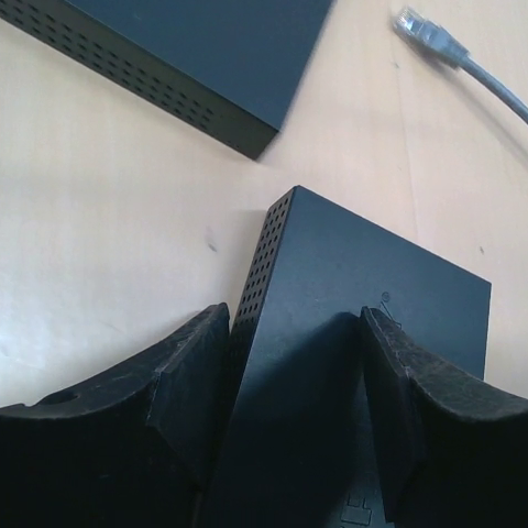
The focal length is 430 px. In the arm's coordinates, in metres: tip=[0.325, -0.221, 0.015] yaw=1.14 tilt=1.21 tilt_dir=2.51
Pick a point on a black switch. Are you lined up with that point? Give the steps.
Black switch: at (387, 286)
Spot straight below the gripper: (295, 317)
Offset right in the picture ≈ 0.029 m
Offset up in the picture ≈ 0.010 m
Picture right, in the arm's axes = (cos(yaw), sin(yaw)) = (cos(1.14), sin(1.14)) = (0.418, 0.909)
Picture up, in the arm's axes = (-sin(yaw), cos(yaw)) = (-0.909, 0.418)
Move = offset right × picture right + offset up × picture up = 0.029 × (0.418, 0.909) + 0.010 × (-0.909, 0.418) = (0.003, 0.031) m
Target = tip + move = (0.325, -0.221) + (0.003, 0.031) = (0.328, -0.190) m
Distance to move = √(0.003² + 0.031²) = 0.031 m
Lined up (within 0.02 m)? 0.031 ≥ 0.02, so no
